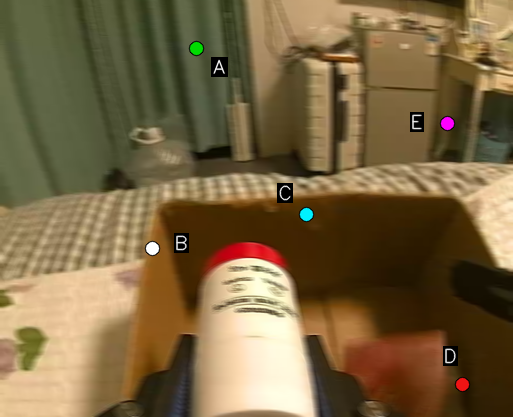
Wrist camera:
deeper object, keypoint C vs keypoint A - keypoint A
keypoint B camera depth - 191 millimetres
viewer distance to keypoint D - 199 millimetres
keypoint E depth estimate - 1872 millimetres
